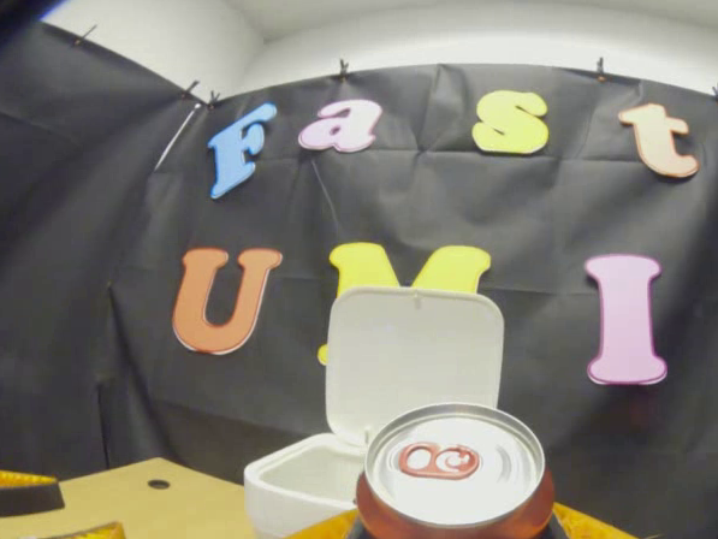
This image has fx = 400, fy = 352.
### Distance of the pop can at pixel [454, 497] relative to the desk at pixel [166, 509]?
78.3 cm

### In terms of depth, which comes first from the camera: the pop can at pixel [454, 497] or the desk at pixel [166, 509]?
the pop can

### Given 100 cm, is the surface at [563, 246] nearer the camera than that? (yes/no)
yes

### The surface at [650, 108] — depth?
72.9 cm

